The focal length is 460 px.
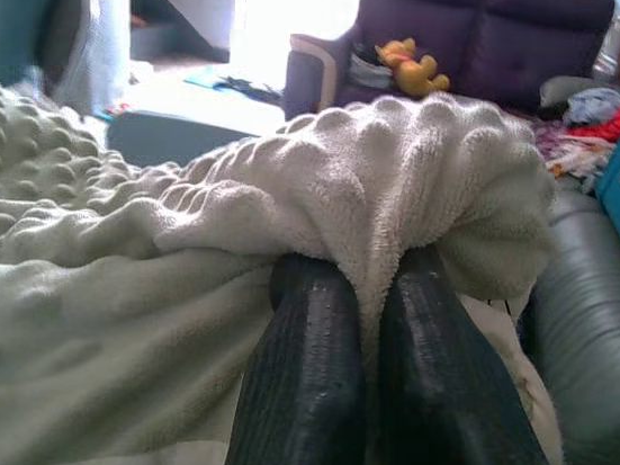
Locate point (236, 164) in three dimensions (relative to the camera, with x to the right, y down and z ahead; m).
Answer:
(-0.018, -0.017, 0.112)

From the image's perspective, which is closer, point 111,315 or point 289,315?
point 289,315

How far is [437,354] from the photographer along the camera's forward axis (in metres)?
0.06

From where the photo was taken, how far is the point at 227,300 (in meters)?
0.10

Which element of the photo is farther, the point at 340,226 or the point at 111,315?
the point at 111,315

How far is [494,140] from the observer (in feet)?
0.32

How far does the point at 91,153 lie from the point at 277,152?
137 mm

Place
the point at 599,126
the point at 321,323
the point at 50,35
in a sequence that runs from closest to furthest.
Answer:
the point at 321,323
the point at 50,35
the point at 599,126

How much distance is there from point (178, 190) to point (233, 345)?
60mm

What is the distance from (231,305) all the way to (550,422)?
77 millimetres

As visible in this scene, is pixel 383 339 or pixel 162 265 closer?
pixel 383 339

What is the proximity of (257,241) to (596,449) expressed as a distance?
0.74 meters

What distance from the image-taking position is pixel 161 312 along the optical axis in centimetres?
10.2

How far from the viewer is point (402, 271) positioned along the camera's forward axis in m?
0.07

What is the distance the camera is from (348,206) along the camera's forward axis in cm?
7.7

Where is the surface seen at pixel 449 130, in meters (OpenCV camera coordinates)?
(0.031, -0.023, 0.100)

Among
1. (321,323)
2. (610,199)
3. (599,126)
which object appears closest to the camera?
(321,323)

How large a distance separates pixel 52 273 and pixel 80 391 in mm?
34

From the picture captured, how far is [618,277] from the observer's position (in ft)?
2.65

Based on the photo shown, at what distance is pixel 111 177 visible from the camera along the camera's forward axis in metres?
0.18

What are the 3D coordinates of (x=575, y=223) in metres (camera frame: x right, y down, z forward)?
(0.583, -0.019, 0.983)

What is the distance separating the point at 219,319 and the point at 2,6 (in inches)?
37.61

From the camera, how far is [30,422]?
94 millimetres
